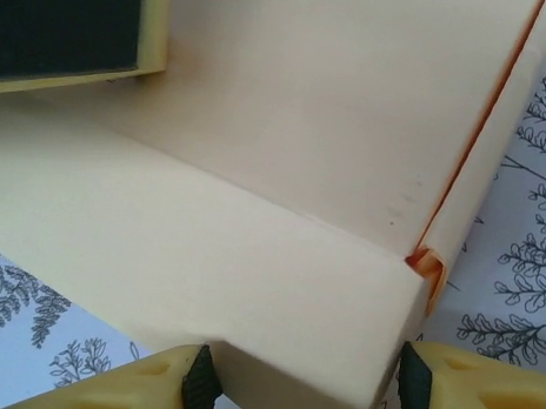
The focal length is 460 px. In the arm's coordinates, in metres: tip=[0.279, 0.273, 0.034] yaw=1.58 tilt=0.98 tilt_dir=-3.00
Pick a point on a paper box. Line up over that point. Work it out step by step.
Paper box: at (275, 260)
Going straight down, the gripper lands at: (308, 365)
Offset right in the picture ≈ -0.004 m
Offset up in the picture ≈ 0.018 m
Picture right, in the arm's axes = (cos(yaw), sin(yaw)) = (cos(1.58), sin(1.58)) = (-0.009, 1.000)
Picture up, in the arm's axes = (-sin(yaw), cos(yaw)) = (-1.000, -0.009)
Move = offset right × picture right + offset up × picture up = -0.004 × (-0.009, 1.000) + 0.018 × (-1.000, -0.009) = (-0.018, -0.004) m
Target = tip + move = (0.279, 0.273) + (-0.018, -0.004) = (0.261, 0.269) m
Distance to move = √((-0.018)² + (-0.004)²) = 0.018 m
Lined up before the move (within 0.02 m)? 0.018 < 0.02, so yes
